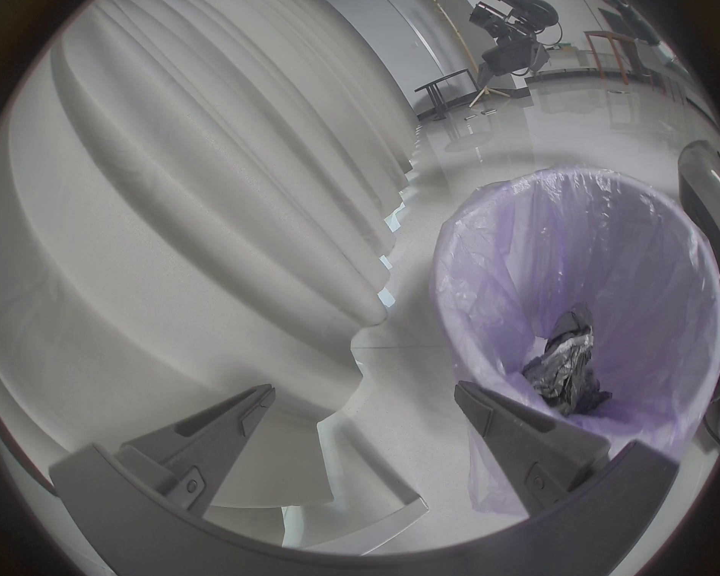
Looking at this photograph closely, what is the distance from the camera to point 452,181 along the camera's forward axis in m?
0.712

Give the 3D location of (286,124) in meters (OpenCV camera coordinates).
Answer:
(-0.158, -0.356, 0.338)

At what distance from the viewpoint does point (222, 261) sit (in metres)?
0.248

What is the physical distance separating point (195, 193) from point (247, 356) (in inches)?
9.76

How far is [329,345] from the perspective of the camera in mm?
363

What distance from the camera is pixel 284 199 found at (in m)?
0.278

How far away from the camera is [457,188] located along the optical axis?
660 mm

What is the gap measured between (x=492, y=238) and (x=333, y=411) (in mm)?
387

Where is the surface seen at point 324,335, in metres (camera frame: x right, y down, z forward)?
(-0.070, 0.093, 0.379)

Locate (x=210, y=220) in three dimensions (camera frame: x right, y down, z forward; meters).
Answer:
(-0.223, -0.102, 0.244)

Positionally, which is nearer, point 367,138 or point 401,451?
point 401,451

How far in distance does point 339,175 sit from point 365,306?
1.056 ft

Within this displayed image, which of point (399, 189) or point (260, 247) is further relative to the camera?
point (399, 189)

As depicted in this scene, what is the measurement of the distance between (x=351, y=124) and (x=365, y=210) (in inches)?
15.21

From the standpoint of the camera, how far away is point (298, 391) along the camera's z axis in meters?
0.292

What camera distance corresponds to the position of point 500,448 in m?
0.051

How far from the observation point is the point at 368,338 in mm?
472

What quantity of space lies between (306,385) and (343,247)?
277mm

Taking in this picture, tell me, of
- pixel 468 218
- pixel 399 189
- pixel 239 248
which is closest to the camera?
pixel 468 218

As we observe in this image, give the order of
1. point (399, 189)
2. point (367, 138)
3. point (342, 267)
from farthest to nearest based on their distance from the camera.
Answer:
1. point (399, 189)
2. point (367, 138)
3. point (342, 267)

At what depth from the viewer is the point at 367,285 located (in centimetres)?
41.3

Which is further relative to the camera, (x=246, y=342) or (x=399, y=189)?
(x=399, y=189)

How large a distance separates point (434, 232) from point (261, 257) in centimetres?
49.7
